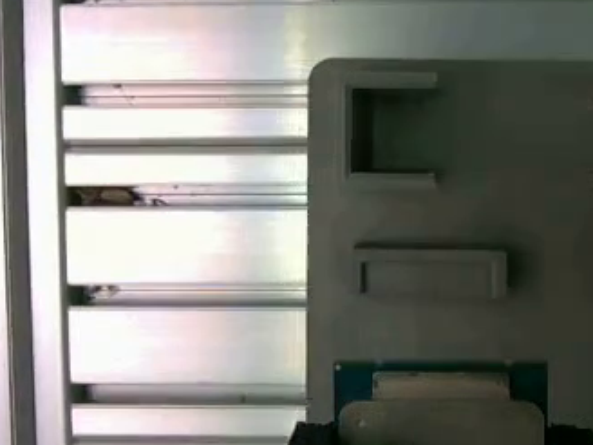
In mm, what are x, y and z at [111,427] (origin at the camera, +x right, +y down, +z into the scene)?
(-73, 82, 306)

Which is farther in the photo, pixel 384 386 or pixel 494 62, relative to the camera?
pixel 494 62

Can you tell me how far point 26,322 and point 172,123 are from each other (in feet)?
0.328

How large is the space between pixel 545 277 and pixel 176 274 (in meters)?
0.144

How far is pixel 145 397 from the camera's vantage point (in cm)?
30.3

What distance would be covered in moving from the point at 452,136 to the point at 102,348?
0.533 feet

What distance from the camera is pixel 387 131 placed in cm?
26.8

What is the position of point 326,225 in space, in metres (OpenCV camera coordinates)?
(0.012, 0.001, 0.275)

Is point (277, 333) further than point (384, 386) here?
Yes

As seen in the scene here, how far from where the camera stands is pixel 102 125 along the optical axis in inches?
11.49

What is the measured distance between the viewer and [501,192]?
0.863 feet

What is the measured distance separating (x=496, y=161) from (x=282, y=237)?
0.288 ft

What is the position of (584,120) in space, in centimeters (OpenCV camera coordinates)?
(10.8, -3.8, 25.5)

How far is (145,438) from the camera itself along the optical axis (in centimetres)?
30.4

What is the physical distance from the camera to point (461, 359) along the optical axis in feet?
0.897

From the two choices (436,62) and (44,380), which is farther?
(44,380)

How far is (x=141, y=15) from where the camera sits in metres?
0.284

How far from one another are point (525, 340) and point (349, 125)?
0.110 m

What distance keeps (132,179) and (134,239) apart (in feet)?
0.077

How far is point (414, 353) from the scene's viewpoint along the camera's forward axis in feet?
0.891

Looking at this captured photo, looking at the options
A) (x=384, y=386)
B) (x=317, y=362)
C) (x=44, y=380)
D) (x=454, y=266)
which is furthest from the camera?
(x=44, y=380)

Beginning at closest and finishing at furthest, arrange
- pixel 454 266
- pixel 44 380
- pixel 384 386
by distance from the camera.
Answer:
pixel 384 386, pixel 454 266, pixel 44 380

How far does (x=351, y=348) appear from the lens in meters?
0.277
